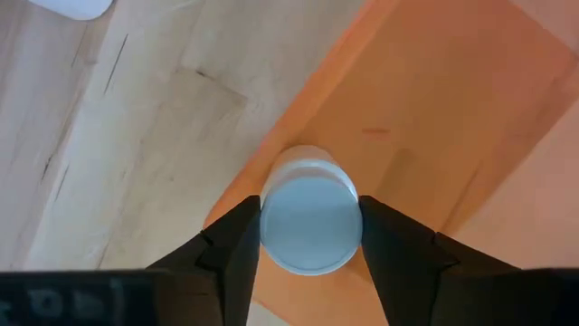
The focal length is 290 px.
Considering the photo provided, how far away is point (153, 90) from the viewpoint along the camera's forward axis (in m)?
0.167

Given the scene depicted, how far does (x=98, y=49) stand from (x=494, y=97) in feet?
0.721

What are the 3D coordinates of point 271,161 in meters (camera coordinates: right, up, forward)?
(-0.009, 0.001, 0.169)

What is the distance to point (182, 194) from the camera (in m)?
0.176

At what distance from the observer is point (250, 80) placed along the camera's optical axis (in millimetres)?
163

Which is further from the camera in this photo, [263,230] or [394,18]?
[394,18]

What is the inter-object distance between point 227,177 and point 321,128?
6.1 cm

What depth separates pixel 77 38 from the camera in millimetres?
164

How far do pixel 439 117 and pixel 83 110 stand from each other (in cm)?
20.3

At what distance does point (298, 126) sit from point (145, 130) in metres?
0.089

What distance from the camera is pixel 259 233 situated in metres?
0.097

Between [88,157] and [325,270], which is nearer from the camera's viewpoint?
[325,270]

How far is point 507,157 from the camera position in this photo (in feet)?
0.526

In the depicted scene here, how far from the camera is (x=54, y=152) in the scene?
17.6 cm

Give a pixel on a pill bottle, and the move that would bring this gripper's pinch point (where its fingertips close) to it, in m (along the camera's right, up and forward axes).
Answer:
[310,222], offset (-0.003, -0.002, -0.006)

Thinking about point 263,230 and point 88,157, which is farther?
point 88,157

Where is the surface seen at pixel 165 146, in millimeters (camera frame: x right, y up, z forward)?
(-72, 10, 172)

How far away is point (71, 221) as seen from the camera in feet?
0.597
